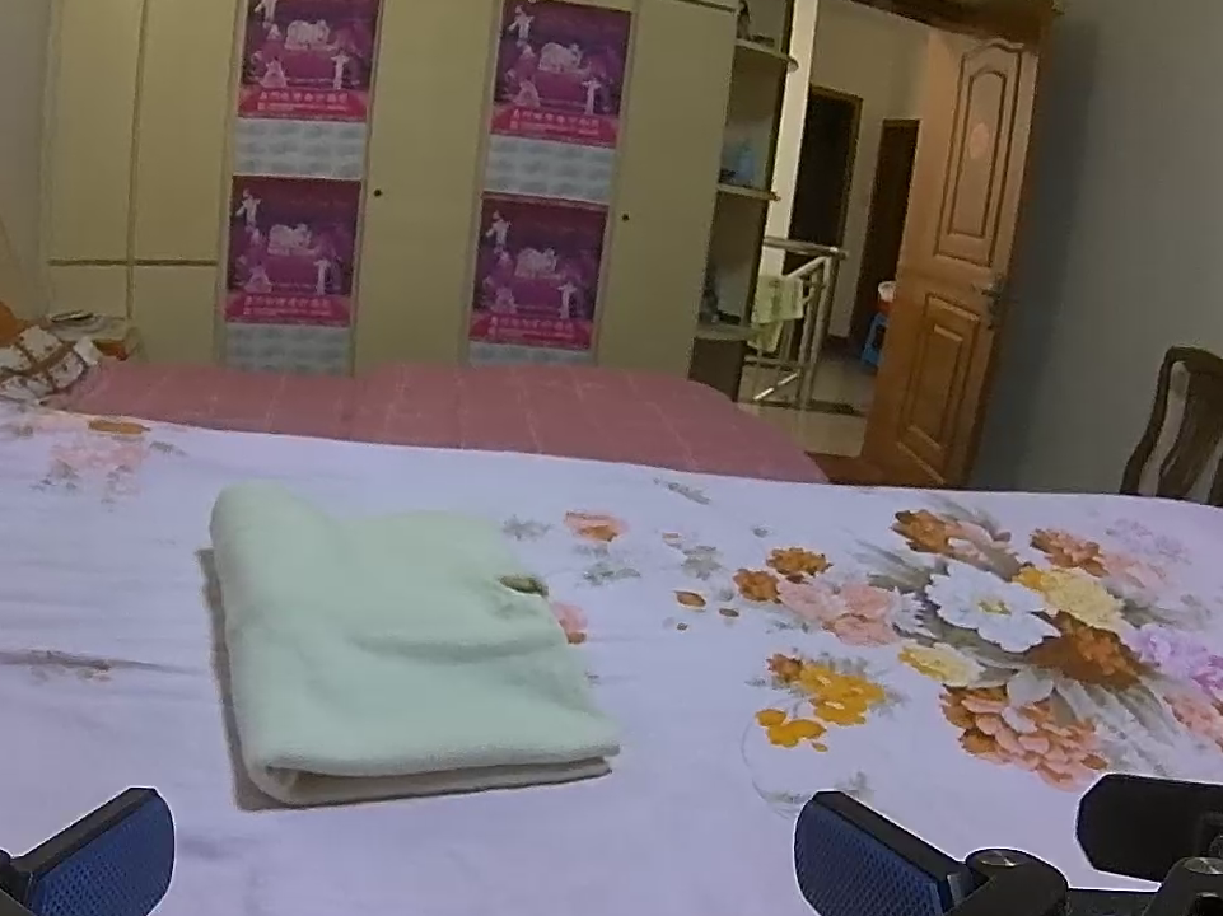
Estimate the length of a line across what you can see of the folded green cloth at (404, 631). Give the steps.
Actual span ≈ 18.3 cm
Edges: (228, 647), (555, 619)
Span in pixels = √((555 − 228)² + (647 − 619)²) = 328 px
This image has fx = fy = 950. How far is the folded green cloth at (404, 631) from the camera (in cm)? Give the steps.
Depth = focal length × actual span / span in pixels = 950 × 18.3 / 328 = 53.0 cm
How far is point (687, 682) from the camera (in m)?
0.566
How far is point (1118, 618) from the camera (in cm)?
71.7
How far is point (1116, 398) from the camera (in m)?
2.649
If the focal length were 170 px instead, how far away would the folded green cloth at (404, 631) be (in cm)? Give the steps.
Depth = focal length × actual span / span in pixels = 170 × 18.3 / 328 = 9.5 cm
